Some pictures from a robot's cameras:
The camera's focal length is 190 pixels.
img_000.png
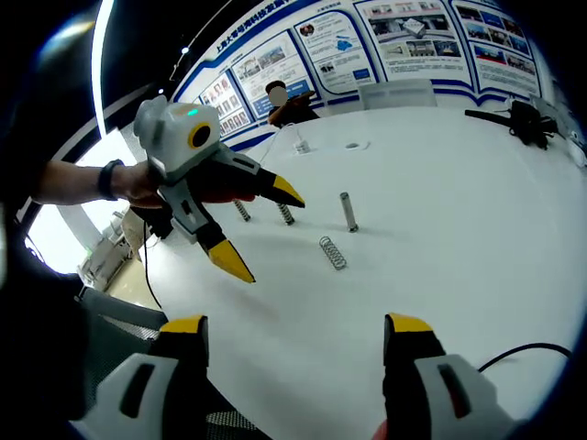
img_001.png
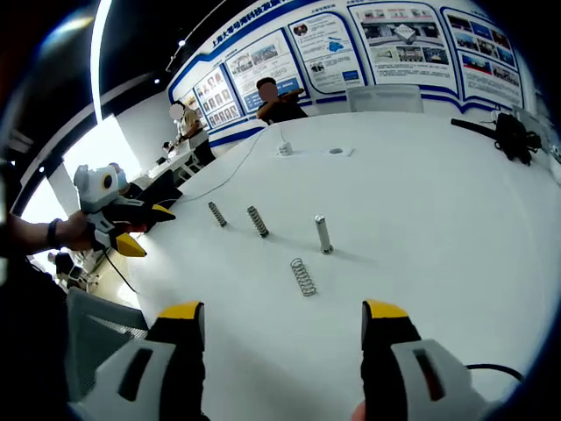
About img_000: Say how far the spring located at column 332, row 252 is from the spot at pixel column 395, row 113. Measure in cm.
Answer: 79.7
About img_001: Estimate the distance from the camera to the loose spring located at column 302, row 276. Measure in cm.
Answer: 22.1
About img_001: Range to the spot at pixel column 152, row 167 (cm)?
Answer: 357.4
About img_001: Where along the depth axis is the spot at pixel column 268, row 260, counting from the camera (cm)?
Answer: 26.3
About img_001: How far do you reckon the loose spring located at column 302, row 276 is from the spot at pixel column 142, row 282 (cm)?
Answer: 37.5
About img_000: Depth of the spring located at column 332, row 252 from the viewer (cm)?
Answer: 24.0
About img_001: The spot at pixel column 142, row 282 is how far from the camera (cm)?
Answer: 31.8
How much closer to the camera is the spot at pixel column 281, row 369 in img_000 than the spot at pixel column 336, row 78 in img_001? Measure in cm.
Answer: 143.2
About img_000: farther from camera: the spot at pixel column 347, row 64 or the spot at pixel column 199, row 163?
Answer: spot at pixel column 347, row 64
